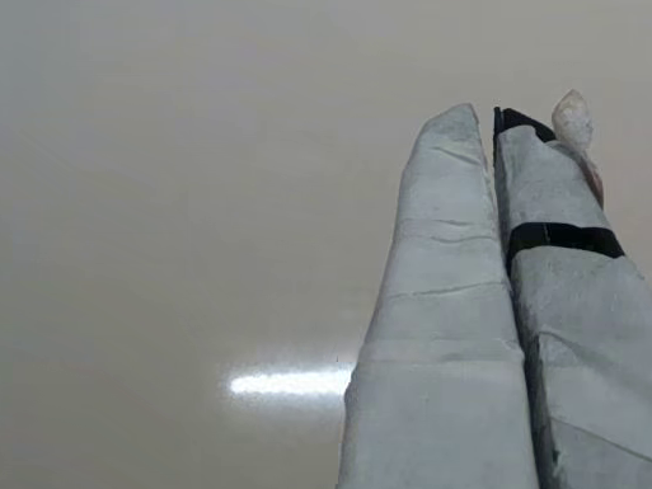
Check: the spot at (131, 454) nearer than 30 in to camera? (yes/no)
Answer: yes
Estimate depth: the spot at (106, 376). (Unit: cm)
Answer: ~32.4 cm
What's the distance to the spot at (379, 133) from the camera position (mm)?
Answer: ~342 mm
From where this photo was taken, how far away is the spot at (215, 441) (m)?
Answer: ~0.311 m
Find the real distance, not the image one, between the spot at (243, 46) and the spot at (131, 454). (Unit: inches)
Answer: ~6.9 in
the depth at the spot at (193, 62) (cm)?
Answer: ~36.7 cm
